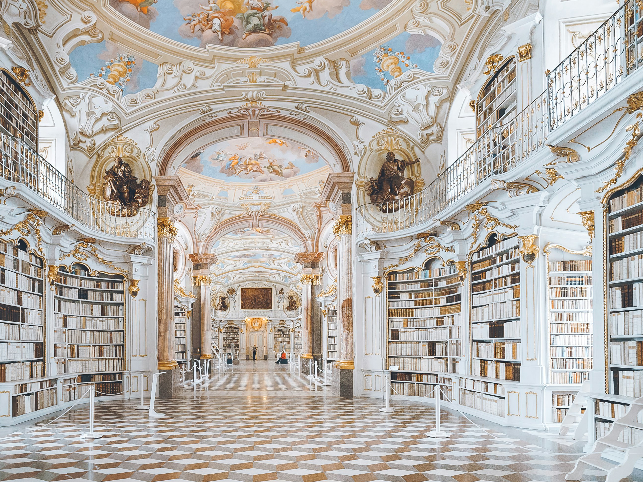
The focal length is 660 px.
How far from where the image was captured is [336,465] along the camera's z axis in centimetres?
702

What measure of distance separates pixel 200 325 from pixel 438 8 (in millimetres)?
19047

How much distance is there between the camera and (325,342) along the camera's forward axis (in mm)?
23619

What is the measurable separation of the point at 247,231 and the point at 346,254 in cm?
1681

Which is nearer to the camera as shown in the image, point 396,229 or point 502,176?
point 502,176

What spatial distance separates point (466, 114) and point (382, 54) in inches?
91.3

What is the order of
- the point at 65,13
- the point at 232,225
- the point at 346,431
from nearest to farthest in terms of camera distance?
1. the point at 346,431
2. the point at 65,13
3. the point at 232,225

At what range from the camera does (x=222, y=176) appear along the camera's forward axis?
78.4 feet

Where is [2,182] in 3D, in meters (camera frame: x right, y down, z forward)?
(-4.68, -0.87, 9.23)

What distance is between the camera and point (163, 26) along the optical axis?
12912 mm

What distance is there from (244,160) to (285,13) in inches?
394

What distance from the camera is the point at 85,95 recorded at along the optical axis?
13.9 m

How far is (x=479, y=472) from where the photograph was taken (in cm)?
667

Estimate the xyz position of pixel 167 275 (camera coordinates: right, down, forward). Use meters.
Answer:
(-3.84, 0.88, 16.11)

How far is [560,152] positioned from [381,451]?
4.18 metres

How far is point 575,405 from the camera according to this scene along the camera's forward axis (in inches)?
326

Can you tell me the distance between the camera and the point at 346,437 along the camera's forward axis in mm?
9045

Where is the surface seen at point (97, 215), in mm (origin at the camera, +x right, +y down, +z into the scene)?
(-5196, -582, 14796)

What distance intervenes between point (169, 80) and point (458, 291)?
7.75 metres

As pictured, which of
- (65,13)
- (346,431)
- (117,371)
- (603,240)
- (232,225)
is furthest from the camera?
(232,225)

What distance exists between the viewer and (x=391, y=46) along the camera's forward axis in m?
13.6

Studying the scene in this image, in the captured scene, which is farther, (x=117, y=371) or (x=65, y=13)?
(x=117, y=371)

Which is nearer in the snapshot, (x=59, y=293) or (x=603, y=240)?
(x=603, y=240)
